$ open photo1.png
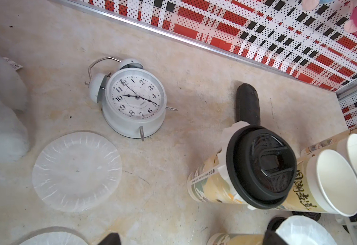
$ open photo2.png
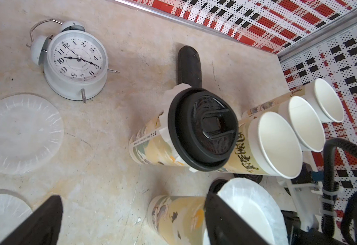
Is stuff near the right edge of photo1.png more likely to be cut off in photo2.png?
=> no
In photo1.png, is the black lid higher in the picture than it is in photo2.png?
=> no
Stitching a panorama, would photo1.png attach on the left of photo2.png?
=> yes
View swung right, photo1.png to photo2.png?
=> yes
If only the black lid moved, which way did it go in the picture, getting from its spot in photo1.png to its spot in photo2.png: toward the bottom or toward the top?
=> toward the top
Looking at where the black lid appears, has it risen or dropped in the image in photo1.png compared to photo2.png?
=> dropped
